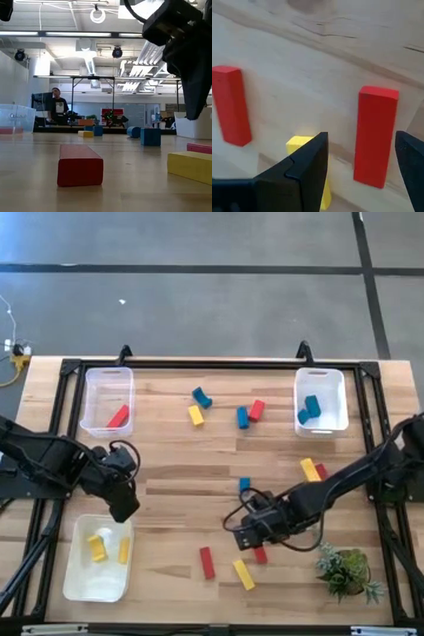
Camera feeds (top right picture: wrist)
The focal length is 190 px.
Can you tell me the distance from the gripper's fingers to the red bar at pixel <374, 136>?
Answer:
Roughly 2.9 centimeters
